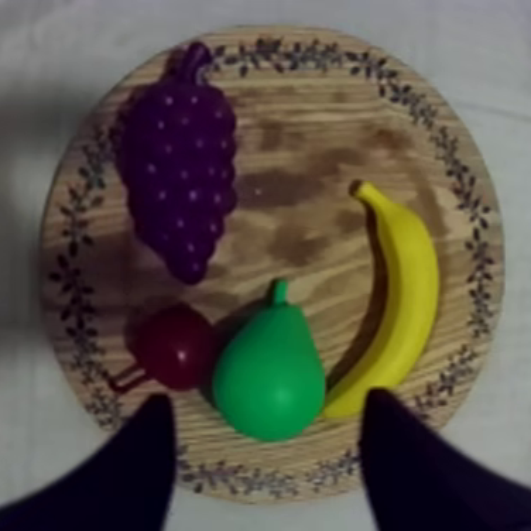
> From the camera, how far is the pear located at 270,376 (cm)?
31.0
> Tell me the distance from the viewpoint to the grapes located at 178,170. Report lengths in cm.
29.6
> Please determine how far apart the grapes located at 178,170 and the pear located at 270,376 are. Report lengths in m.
0.127
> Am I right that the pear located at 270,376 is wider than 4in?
Nope.
